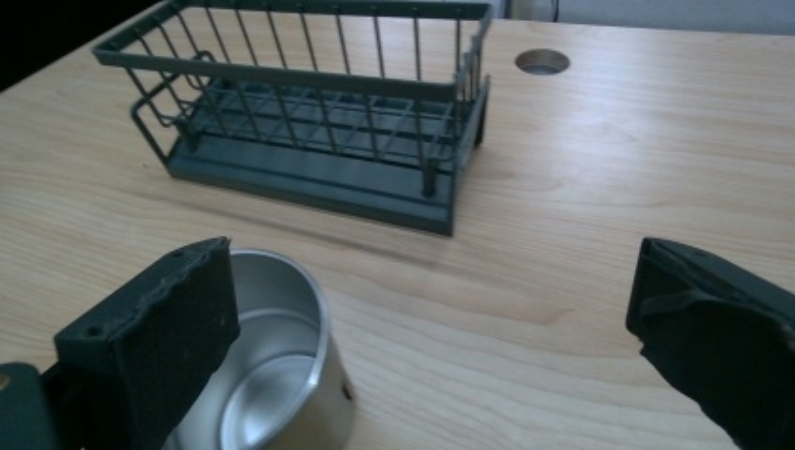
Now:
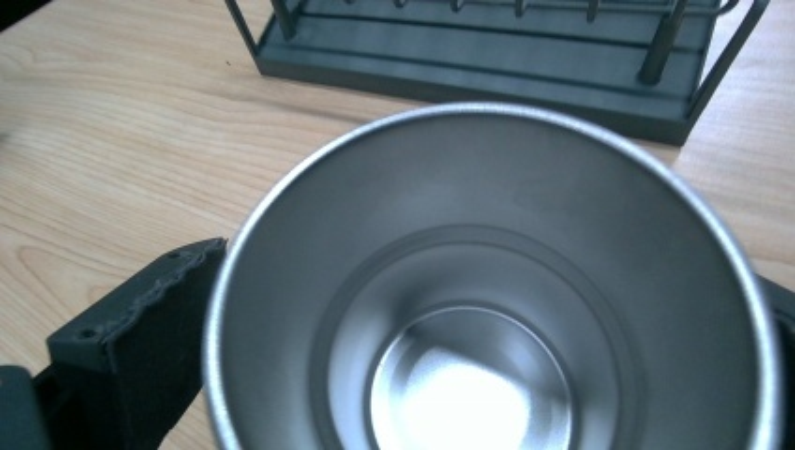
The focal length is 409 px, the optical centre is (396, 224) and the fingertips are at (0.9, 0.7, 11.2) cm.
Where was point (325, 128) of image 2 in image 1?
[216, 224]
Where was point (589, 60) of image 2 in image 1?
[396, 179]
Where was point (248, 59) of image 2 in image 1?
[161, 164]
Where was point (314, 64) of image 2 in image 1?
[211, 173]
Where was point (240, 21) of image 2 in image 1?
[149, 138]
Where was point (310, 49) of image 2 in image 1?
[208, 161]
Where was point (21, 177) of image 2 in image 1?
out of view
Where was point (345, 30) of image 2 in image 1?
[235, 148]
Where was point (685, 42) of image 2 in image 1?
[449, 168]
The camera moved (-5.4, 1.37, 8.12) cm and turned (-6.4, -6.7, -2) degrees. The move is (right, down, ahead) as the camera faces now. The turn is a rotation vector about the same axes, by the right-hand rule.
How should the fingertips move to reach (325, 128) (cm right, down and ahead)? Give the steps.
Same point in image 1: (216, 224)
Lens distortion: small
Without the rotation = (216, 224) rotated by (6.4, 6.7, 2) degrees = (270, 174)
Parallax in x = 270 - 325 = -55 px
Pixels from centre = 270 - 396 = -126 px
Depth = (focal length * move right - pixels from centre * move ahead) / parallax = (409 * (-5.4) - (-126) * 8.12) / (-55) = (-2208.6 - (-1023.12)) / (-55) = -1185.48 / (-55) = 21.6 cm
Right of the camera = (x - centre x) * depth / focal length = (325 - 396) * 21.6 / 409 = -3.7 cm
Down from the camera = (y - centre y) * depth / focal length = (128 - 224) * 21.6 / 409 = -5.1 cm
From the fingertips = (right, down, depth) - fingertips = (-3.7, -5.1, 21.6) - (0.9, 0.7, 11.2) = (-4.6, -5.8, 10.4) cm
Between the fingers? no
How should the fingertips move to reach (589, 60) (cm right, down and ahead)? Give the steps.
Same point in image 1: (396, 179)
Lens distortion: small
Without the rotation = (396, 179) rotated by (6.4, 6.7, 2) degrees = (447, 132)
Parallax in x = 447 - 589 = -142 px
Pixels from centre = 447 - 396 = 51 px
Depth = (focal length * move right - pixels from centre * move ahead) / parallax = (409 * (-5.4) - 51 * 8.12) / (-142) = (-2208.6 - 414.12) / (-142) = -2622.72 / (-142) = 18.5 cm
Right of the camera = (x - centre x) * depth / focal length = (589 - 396) * 18.5 / 409 = 8.7 cm
Down from the camera = (y - centre y) * depth / focal length = (60 - 224) * 18.5 / 409 = -7.4 cm
From the fingertips = (right, down, depth) - fingertips = (8.7, -7.4, 18.5) - (0.9, 0.7, 11.2) = (7.8, -8.1, 7.3) cm
Between the fingers? no
